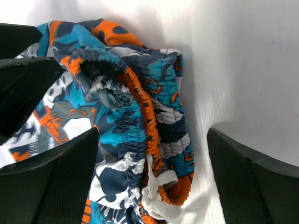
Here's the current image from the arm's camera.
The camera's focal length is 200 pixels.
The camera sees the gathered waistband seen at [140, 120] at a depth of 0.141 metres.
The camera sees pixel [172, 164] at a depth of 0.159 metres.
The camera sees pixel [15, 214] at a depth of 0.061 metres.
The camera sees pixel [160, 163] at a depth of 0.149 metres.
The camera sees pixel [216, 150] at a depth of 0.114 metres.
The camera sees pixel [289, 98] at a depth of 0.125 metres.
